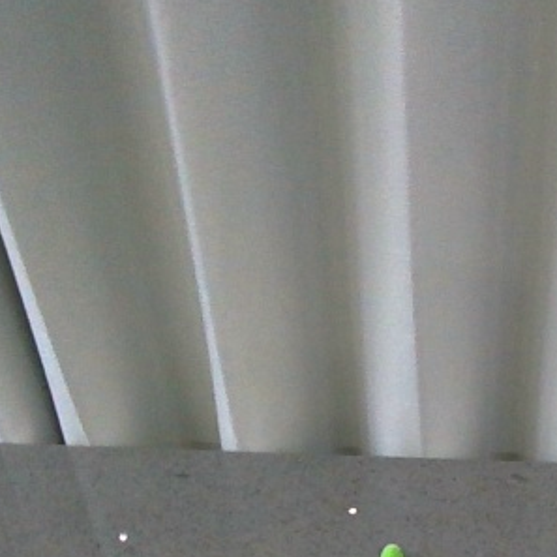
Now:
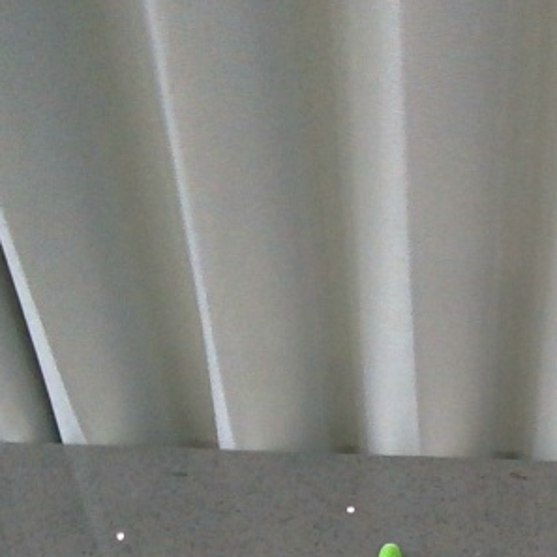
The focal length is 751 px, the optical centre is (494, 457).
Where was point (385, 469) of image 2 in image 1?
[387, 471]
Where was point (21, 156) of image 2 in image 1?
[25, 159]
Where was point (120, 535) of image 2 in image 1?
[123, 536]
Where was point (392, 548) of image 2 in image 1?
[394, 549]
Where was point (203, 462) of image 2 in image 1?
[205, 463]
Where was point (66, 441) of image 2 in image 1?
[69, 442]
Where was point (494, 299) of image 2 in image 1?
[495, 300]
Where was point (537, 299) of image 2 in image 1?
[538, 300]
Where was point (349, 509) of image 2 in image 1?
[351, 510]
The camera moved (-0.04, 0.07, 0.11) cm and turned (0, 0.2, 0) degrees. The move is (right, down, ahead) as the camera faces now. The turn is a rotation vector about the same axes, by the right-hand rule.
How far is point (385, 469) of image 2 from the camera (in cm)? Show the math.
Same point in image 1: (387, 471)
Lens distortion: small
With the camera's turn undone = (387, 471) rotated by (0, -0.2, 0) degrees = (384, 471)
Shift in y = 471 − 469 = 2 px, too small to triangulate
Depth ≈ 63.9 cm
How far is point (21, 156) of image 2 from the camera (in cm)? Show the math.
Same point in image 1: (25, 159)
Lens distortion: too large to triangulate
Depth ≈ 50.7 cm
